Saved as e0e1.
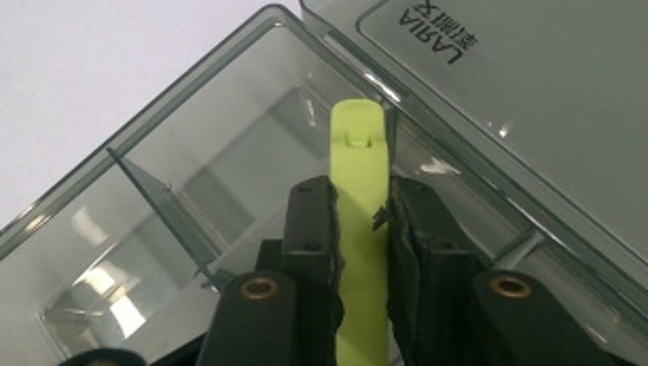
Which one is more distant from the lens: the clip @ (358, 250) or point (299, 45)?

point (299, 45)

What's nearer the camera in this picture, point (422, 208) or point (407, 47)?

point (422, 208)

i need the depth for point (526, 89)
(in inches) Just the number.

6.1

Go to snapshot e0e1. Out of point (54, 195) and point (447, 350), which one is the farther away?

point (54, 195)

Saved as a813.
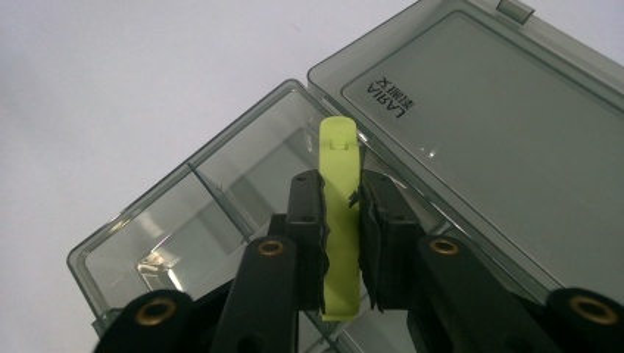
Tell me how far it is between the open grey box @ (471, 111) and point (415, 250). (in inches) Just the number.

5.5

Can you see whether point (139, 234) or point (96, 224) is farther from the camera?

point (96, 224)

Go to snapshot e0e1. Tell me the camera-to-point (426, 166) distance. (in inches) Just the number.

5.8

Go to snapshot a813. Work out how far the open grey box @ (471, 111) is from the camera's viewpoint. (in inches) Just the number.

7.0

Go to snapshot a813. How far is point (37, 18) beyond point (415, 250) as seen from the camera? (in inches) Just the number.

7.3

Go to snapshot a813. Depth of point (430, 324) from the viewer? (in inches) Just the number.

2.5

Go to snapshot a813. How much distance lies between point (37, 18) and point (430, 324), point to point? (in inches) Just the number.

13.5

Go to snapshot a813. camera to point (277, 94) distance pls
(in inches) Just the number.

6.1

